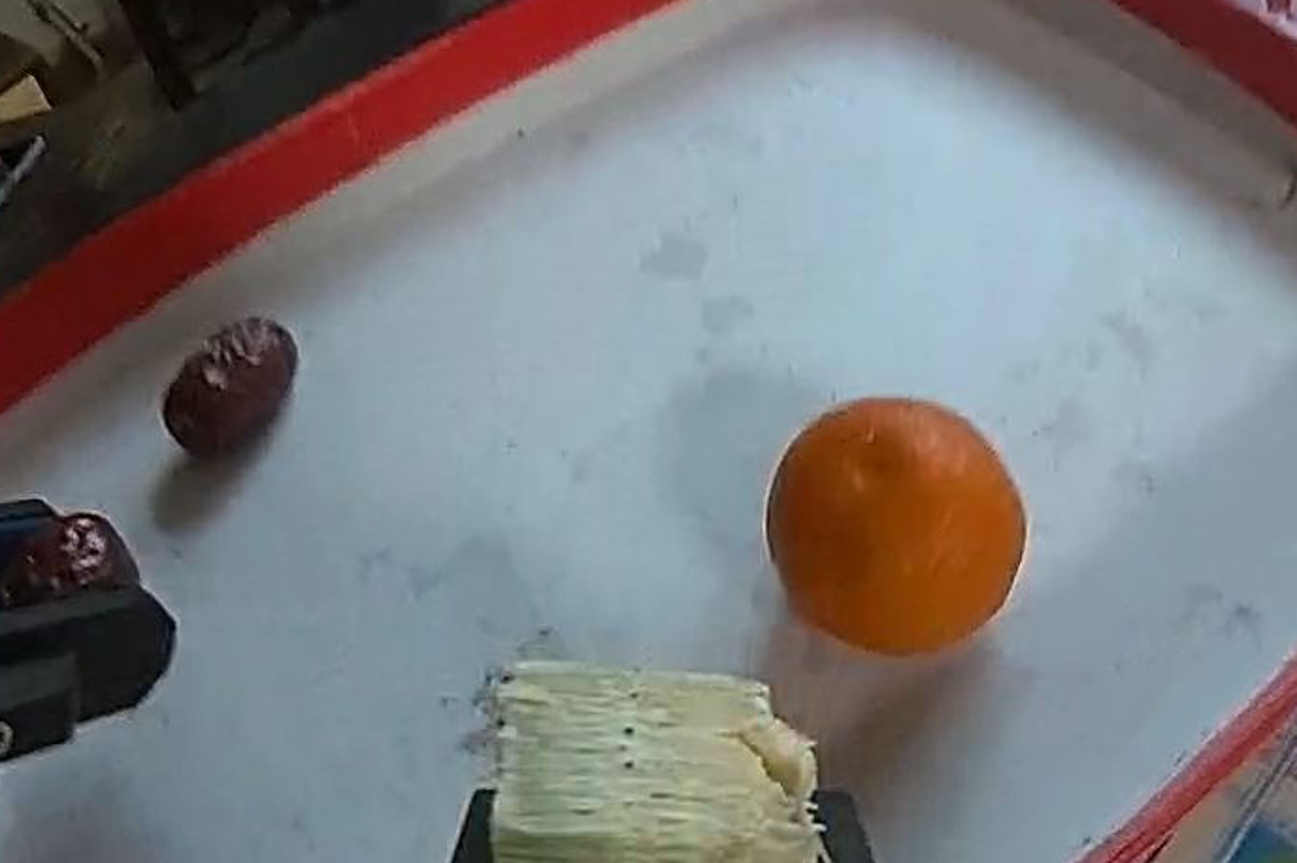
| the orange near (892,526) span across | 3.5cm |
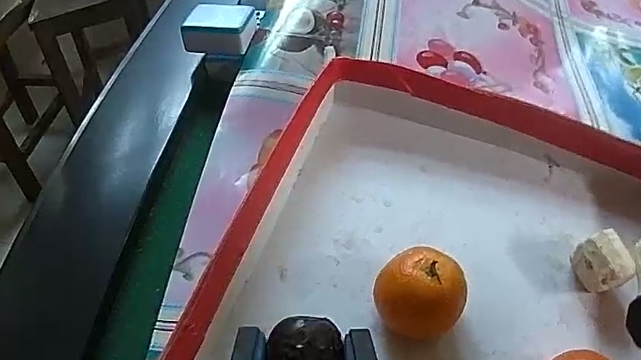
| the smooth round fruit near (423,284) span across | 3.5cm |
